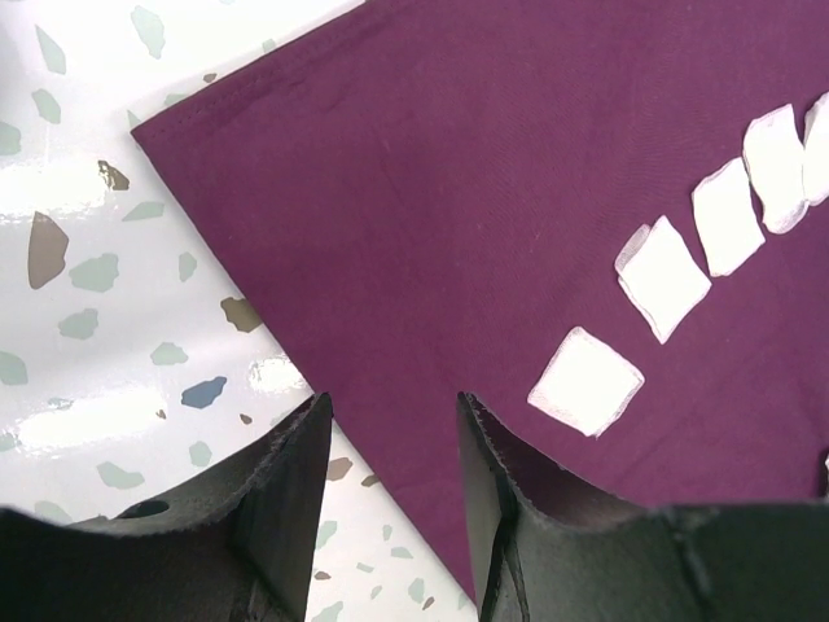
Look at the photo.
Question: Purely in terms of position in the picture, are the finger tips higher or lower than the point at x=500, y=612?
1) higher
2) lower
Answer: 1

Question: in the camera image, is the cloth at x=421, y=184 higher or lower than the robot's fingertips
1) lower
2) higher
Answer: 2

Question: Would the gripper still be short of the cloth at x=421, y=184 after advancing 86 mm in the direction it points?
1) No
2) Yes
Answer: 2

